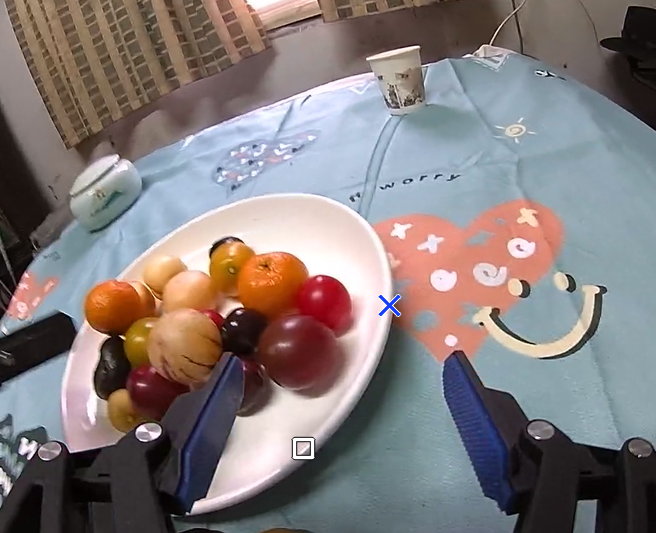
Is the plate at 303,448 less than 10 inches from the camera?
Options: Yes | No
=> Yes
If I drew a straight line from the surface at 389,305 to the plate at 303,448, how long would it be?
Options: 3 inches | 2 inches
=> 3 inches
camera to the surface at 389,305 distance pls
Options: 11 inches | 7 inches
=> 7 inches
